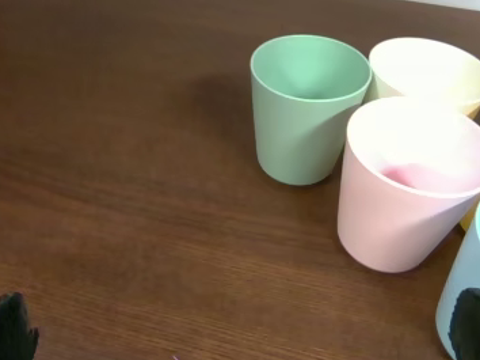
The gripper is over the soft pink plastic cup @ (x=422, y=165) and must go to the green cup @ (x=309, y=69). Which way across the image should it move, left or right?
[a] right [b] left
[b]

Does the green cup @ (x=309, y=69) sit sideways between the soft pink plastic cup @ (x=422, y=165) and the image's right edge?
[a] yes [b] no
[b]

